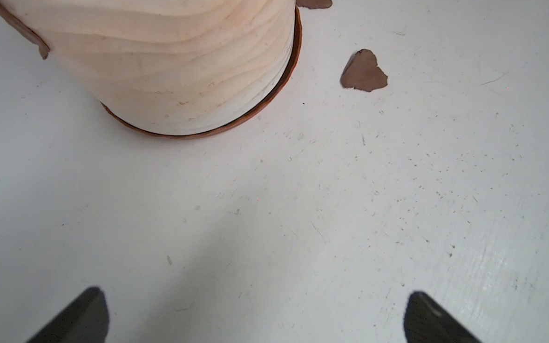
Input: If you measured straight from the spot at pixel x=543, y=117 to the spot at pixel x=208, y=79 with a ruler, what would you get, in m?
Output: 0.29 meters
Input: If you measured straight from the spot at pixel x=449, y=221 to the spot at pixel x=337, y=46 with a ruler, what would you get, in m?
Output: 0.18 meters
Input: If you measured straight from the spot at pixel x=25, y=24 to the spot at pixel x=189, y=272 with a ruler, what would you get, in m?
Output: 0.19 meters
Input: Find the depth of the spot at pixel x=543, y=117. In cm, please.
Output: 28 centimeters
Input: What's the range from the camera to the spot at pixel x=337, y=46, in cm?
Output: 31 centimeters
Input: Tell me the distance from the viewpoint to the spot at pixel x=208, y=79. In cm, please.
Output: 19 centimeters
